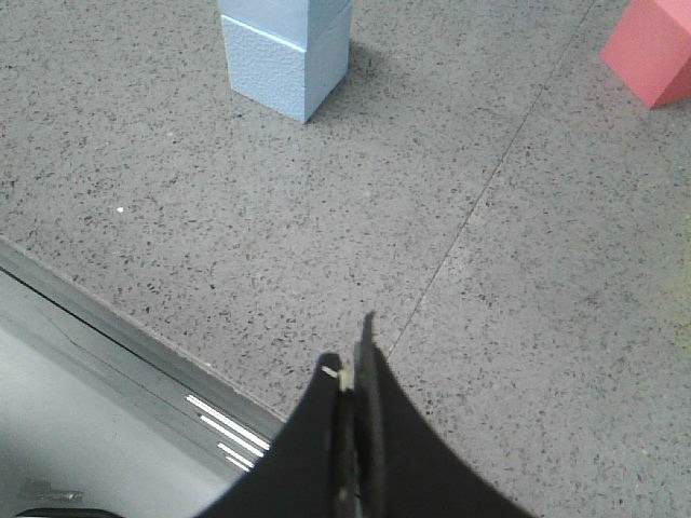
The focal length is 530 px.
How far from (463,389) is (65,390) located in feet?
3.229

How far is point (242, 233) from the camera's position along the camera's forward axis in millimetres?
313

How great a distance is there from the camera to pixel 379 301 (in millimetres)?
297

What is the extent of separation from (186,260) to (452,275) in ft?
0.502

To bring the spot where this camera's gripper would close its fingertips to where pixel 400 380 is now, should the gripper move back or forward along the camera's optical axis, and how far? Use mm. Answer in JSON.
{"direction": "forward", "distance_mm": 159}

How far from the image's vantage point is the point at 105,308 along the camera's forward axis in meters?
0.285

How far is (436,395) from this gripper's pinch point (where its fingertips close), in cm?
16.9

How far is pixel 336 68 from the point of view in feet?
1.202

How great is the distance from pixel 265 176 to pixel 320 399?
0.848 ft

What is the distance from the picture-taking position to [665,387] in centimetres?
28.5

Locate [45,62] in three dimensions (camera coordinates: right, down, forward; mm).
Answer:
(-205, -128, 371)

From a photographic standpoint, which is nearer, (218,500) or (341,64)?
(218,500)

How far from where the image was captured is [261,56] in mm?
330

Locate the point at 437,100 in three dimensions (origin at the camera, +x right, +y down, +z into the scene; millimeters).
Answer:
(68, -104, 382)

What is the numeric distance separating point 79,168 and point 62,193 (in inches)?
0.78

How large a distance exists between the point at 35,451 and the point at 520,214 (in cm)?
101.1

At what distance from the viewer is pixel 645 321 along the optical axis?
30.4 centimetres

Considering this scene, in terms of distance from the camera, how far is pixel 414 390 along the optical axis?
273 mm

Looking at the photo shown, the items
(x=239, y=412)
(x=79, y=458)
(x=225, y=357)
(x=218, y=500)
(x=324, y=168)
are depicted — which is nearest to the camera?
(x=218, y=500)

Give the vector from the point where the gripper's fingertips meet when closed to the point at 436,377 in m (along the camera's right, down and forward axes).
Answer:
(0.046, 0.036, 0.161)

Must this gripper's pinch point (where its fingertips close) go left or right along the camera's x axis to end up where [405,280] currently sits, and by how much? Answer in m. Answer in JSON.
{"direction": "right", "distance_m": 0.033}

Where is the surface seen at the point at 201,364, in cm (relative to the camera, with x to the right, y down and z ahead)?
(-7.2, 6.0, 27.2)

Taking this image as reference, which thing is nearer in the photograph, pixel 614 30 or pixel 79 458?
pixel 614 30

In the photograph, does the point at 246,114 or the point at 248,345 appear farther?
the point at 246,114

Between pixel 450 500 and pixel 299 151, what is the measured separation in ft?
0.991

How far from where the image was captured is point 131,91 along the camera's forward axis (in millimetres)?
364

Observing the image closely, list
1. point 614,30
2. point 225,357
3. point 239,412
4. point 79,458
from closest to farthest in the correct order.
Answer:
point 225,357, point 239,412, point 614,30, point 79,458
